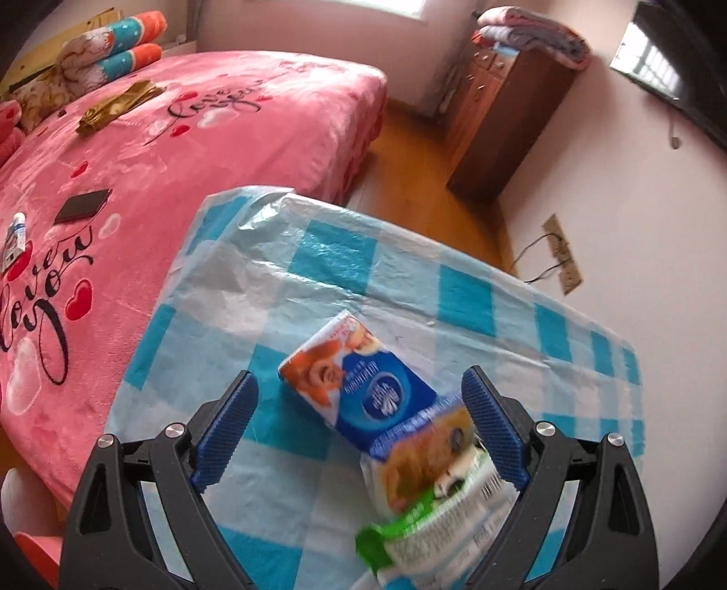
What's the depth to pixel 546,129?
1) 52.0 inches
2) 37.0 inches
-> 2
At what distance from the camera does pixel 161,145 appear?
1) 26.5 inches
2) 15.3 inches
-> 2
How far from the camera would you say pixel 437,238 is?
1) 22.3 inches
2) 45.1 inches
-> 2
